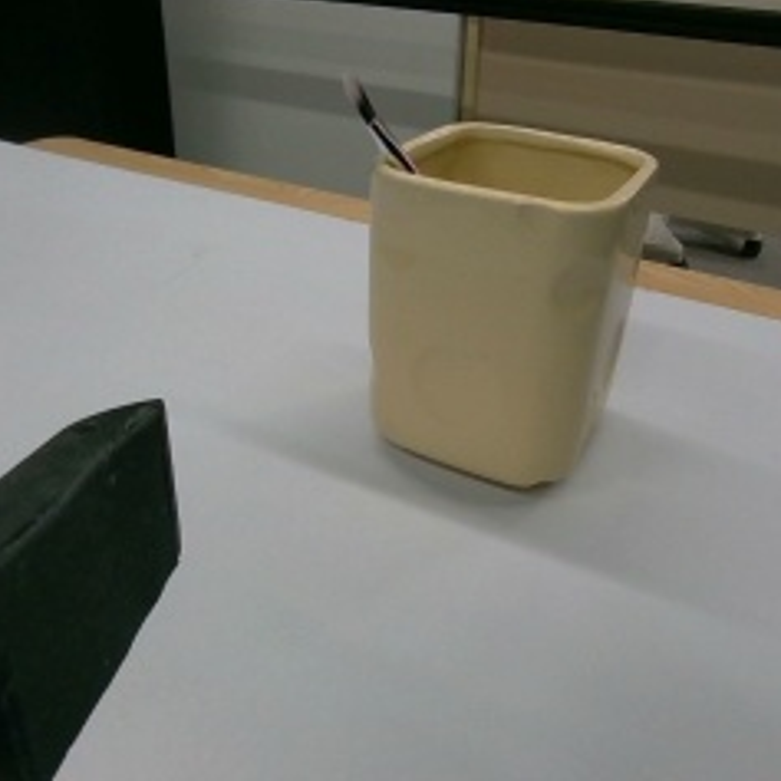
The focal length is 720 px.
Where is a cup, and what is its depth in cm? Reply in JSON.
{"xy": [505, 301], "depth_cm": 21.6}
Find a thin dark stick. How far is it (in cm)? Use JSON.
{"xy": [377, 126], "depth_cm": 22.0}
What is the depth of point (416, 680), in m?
0.194
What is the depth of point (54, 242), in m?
0.437
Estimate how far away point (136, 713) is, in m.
0.182
